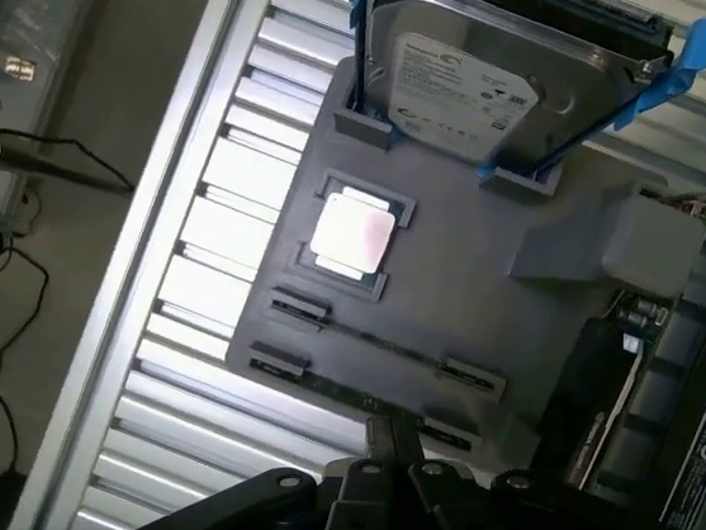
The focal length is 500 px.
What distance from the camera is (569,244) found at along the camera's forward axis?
21.5 cm

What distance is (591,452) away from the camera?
0.230 metres

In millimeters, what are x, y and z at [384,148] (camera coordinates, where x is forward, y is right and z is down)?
(302, 19, -70)

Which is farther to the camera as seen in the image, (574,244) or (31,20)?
(31,20)

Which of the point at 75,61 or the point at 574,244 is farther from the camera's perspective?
the point at 75,61

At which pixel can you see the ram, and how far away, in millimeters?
(387, 345), 302 millimeters

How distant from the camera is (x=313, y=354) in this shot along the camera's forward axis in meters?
0.305

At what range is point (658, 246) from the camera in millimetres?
165

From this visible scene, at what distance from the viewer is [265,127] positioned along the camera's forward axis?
31.6 cm

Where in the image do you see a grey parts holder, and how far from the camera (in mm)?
(481, 298), 303 mm

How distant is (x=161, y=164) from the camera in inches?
12.41

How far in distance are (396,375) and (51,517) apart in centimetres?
24.1

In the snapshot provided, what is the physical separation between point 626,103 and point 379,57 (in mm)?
99

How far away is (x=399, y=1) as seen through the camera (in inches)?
6.65

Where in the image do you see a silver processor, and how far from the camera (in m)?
[354,231], 0.292 m

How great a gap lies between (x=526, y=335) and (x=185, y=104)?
255mm

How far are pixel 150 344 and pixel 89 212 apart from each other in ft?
3.337

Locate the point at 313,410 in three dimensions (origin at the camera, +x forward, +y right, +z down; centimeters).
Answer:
(31.2, -2.5, 9.1)

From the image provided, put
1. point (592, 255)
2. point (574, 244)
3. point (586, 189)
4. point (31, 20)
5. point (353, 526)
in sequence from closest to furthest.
point (353, 526) < point (592, 255) < point (574, 244) < point (586, 189) < point (31, 20)

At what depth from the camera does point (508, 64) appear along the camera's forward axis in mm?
180
